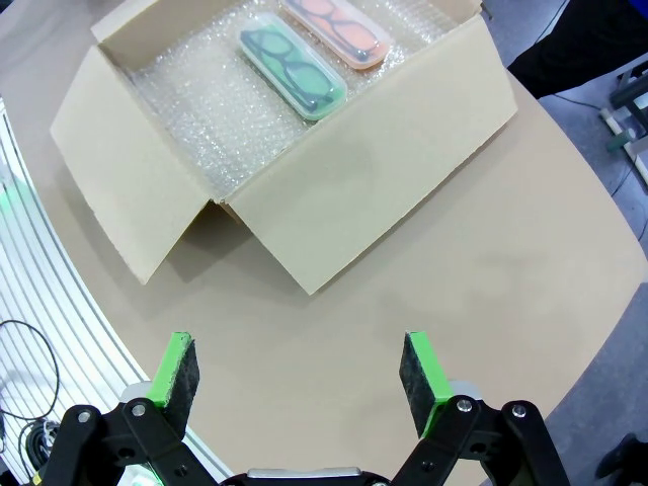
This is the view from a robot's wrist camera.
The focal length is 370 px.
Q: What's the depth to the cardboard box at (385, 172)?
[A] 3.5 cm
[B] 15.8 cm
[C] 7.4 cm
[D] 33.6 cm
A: D
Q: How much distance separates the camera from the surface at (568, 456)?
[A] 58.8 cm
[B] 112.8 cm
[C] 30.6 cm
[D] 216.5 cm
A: B
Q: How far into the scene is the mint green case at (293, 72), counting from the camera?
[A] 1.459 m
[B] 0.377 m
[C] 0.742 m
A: B
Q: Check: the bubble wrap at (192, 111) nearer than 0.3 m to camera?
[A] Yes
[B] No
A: B
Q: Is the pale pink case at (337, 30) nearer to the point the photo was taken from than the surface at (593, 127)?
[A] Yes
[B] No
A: A
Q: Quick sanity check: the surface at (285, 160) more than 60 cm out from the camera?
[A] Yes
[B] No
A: B
